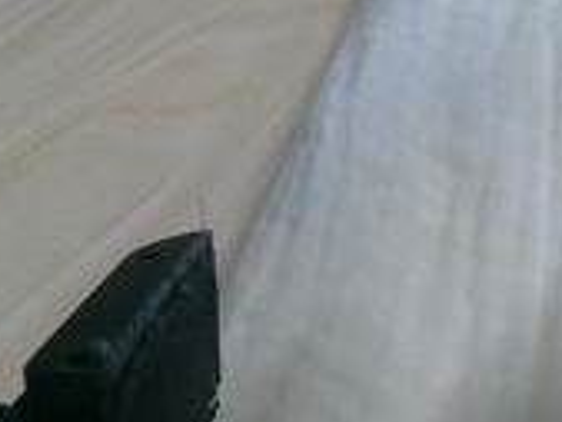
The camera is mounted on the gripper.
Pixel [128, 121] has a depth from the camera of 178 mm.
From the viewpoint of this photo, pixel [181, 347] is 86 mm away.
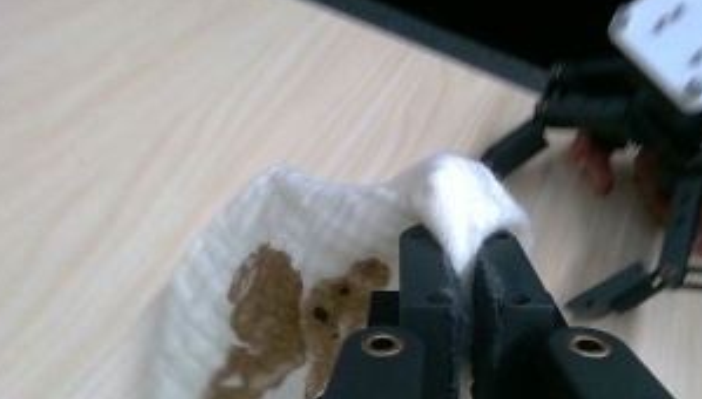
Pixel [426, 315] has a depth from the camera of 79 mm.
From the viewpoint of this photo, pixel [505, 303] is 77 mm away.
